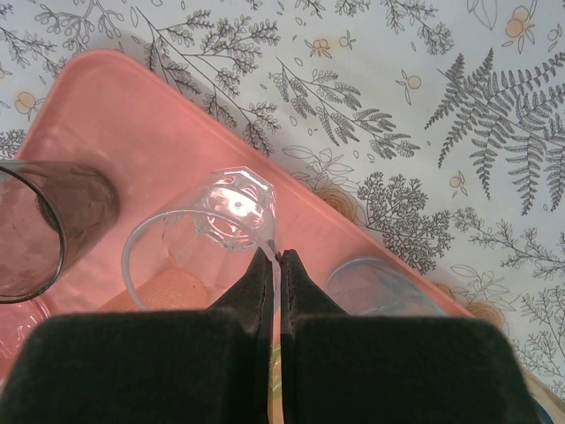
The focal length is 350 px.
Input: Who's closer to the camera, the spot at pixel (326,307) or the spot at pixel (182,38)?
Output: spot at pixel (326,307)
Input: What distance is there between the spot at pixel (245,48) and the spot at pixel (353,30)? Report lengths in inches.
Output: 2.7
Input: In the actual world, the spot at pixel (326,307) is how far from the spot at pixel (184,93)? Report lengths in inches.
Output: 7.5
